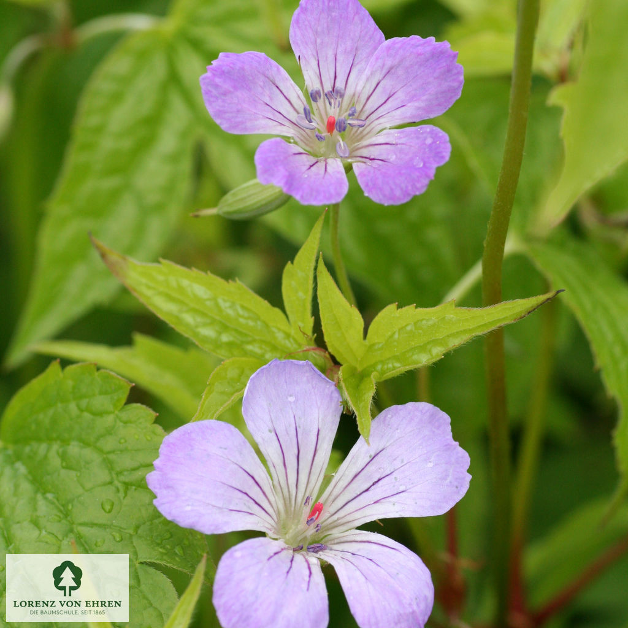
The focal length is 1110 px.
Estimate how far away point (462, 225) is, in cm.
16.1
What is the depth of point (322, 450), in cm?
10.1
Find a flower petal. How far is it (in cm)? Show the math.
Position in the image: (293, 425)
Endpoints: (287, 360), (301, 511)
Apparent size = √((301 − 287)² + (511 − 360)²) = 152 px
Real size ≈ 1.4 cm
Distance from the camera = focal length × real size ÷ apparent size = 1110 × 1.4 ÷ 152 = 10.2 cm
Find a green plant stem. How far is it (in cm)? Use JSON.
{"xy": [339, 256], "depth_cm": 10.6}
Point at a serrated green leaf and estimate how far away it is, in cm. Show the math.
Position in the image: (112, 184)
Endpoints: (17, 362), (170, 41)
Apparent size = √((170 − 17)² + (362 − 41)²) = 356 px
Real size ≈ 4.7 cm
Distance from the camera = focal length × real size ÷ apparent size = 1110 × 4.7 ÷ 356 = 14.7 cm
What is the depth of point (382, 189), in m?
0.10
